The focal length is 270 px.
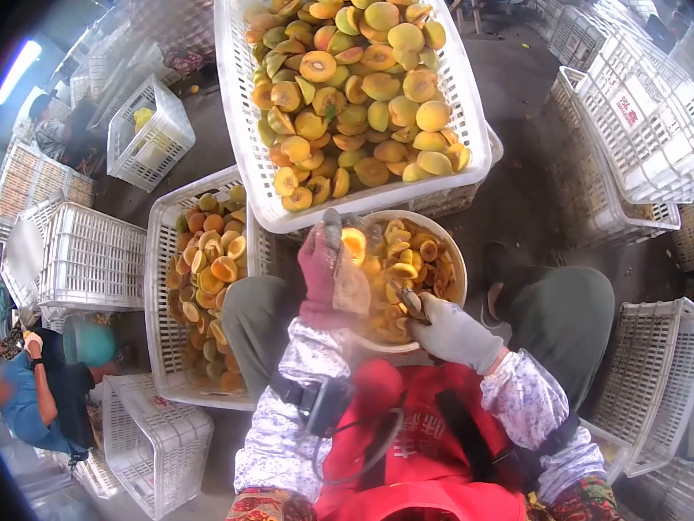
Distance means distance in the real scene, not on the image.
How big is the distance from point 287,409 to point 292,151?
0.39 m

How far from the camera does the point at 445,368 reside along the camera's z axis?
481 mm

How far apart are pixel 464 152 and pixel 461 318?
0.26m

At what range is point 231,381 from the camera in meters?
0.53

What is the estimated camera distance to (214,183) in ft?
1.95

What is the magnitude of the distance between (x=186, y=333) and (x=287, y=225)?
19.94 inches

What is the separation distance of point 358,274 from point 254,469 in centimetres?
25.2

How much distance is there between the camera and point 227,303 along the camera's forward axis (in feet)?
1.11

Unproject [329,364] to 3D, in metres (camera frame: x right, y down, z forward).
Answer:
(-0.022, 0.122, 0.304)

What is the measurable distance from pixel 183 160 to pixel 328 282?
1.08 metres

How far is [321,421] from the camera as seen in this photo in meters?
0.25

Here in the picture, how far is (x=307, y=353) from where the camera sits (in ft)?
0.96

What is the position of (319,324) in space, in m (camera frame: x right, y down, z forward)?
(-0.031, 0.070, 0.294)

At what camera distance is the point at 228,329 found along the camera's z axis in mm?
334

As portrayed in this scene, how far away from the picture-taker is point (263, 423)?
26.5 cm

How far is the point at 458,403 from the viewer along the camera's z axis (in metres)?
0.34

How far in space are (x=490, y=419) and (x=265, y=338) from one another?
315 mm

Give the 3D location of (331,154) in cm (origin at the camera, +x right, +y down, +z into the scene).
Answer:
(-3.2, -19.7, 48.2)
